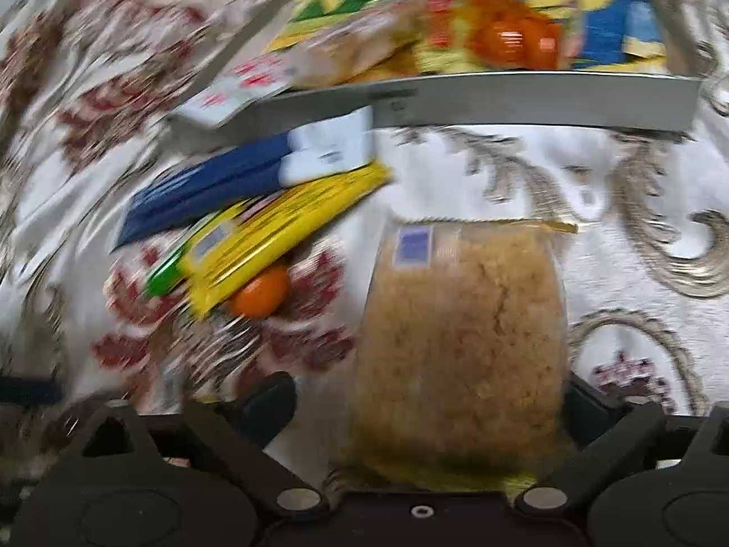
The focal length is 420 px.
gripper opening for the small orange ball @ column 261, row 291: 1.8cm.
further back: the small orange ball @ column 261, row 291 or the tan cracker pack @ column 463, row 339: The small orange ball.
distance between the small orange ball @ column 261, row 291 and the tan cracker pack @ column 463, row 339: 9.6cm.
